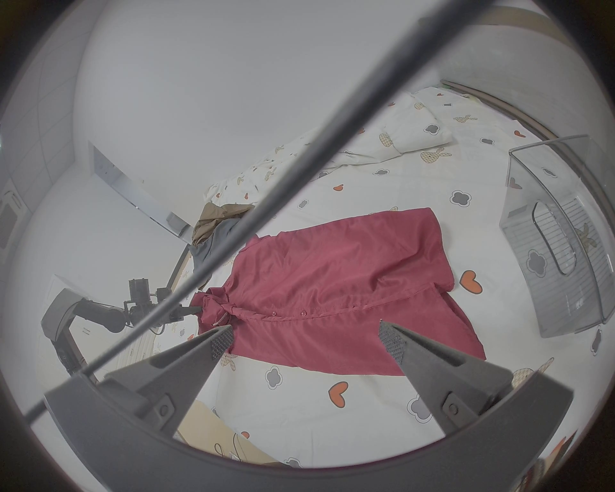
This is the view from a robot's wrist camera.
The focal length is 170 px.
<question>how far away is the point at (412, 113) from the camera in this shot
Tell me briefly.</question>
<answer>Roughly 15.6 inches.</answer>
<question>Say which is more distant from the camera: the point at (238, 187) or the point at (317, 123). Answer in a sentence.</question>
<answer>My answer is the point at (238, 187).</answer>
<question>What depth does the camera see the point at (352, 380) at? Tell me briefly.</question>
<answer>About 8.4 inches.</answer>
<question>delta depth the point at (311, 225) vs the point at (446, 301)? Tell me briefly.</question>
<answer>Looks like 11.5 inches.</answer>
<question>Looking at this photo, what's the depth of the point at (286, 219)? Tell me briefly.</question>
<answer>About 23.1 inches from the camera.</answer>
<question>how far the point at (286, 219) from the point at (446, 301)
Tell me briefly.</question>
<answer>Best guess: 20.3 inches.</answer>
